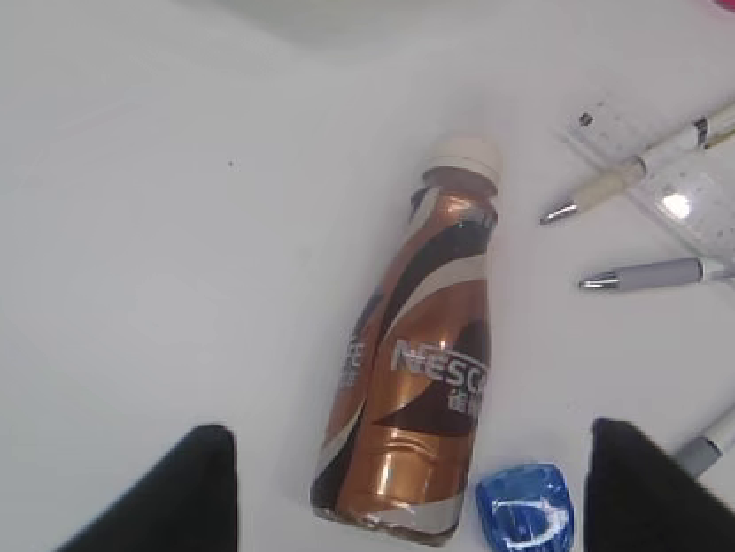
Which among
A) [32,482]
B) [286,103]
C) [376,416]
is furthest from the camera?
[286,103]

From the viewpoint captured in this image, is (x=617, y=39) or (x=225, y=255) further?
(x=617, y=39)

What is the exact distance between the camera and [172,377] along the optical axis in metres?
0.373

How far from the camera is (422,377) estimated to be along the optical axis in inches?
12.76

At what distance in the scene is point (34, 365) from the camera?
0.370 meters

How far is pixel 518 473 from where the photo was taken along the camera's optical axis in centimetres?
36.2

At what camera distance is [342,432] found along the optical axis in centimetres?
32.7

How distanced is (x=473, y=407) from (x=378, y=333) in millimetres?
46

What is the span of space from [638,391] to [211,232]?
20.2 centimetres

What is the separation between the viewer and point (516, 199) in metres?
0.401

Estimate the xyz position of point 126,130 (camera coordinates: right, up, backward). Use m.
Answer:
(-0.108, 0.065, -0.394)

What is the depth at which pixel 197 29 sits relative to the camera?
406mm

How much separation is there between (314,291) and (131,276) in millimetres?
78

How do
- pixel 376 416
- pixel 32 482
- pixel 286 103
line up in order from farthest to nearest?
pixel 286 103 > pixel 32 482 > pixel 376 416

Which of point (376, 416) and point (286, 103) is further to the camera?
point (286, 103)

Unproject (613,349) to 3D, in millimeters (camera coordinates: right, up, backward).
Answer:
(111, -33, -390)

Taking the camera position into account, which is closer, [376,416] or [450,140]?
[376,416]

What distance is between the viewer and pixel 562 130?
0.410 metres

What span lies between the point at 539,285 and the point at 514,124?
7.8cm

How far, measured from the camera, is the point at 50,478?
1.185 feet

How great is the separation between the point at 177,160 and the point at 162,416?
11.3cm

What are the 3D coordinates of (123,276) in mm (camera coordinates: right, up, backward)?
(-105, 0, -380)
